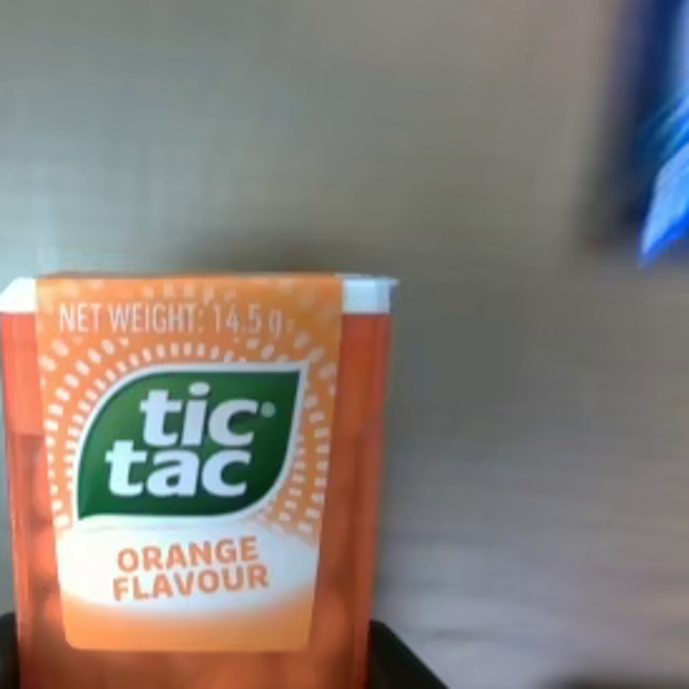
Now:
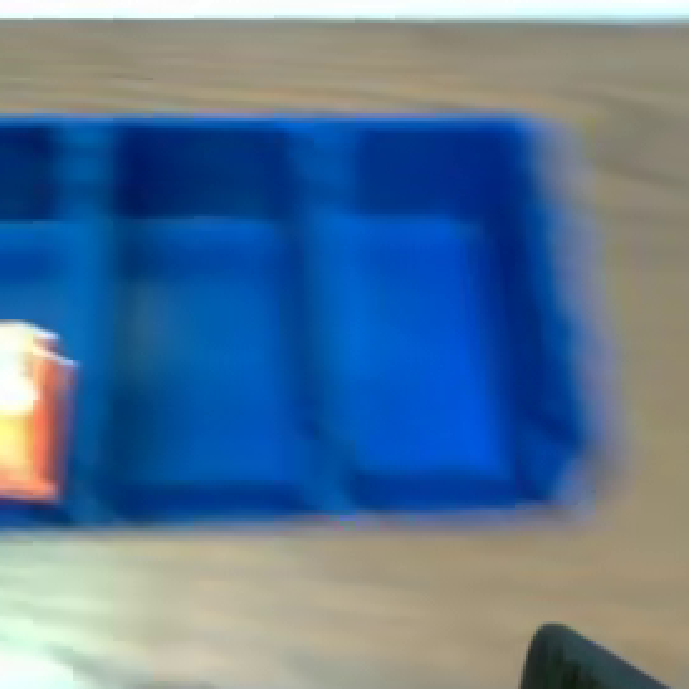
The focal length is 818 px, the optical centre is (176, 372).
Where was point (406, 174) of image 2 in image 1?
out of view
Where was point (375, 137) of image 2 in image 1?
out of view
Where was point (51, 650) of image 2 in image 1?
out of view
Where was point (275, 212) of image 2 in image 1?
out of view
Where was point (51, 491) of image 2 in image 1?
out of view
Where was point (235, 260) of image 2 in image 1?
out of view
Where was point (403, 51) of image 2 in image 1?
out of view
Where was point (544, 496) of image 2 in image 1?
out of view
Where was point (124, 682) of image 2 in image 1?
out of view
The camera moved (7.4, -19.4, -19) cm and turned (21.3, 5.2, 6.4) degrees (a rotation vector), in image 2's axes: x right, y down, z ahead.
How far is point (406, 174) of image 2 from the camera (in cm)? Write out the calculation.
In image 1: out of view, so can't triangulate
Depth by eye ≈ 39.4 cm
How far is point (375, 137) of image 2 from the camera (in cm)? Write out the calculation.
In image 1: out of view, so can't triangulate
Depth by eye ≈ 36.4 cm
